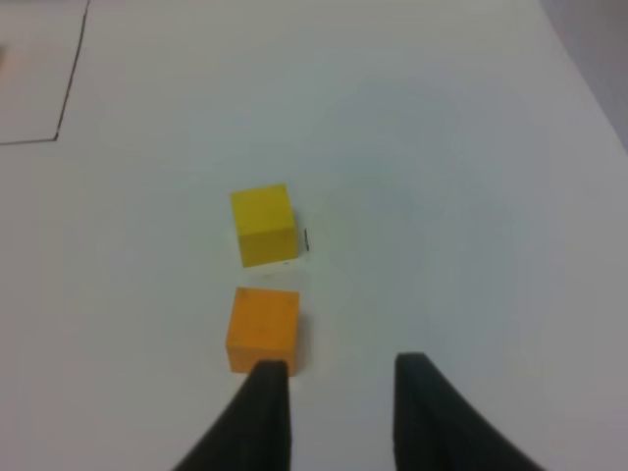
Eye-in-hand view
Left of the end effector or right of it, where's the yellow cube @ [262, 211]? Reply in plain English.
To reach the yellow cube @ [262, 211], the hand has to go left.
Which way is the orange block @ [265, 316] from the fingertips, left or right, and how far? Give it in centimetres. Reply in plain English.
Taken left-right from the claw, the orange block @ [265, 316] is located 2.7 centimetres left.
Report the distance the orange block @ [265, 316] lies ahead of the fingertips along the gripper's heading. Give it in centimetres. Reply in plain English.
In the pointing direction, the distance still to close between the jaws and the orange block @ [265, 316] is 22.2 centimetres.
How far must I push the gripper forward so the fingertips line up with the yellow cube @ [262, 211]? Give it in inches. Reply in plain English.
Counting only the direction the gripper points, the yellow cube @ [262, 211] is ahead of the jaw tips by 11.5 inches.
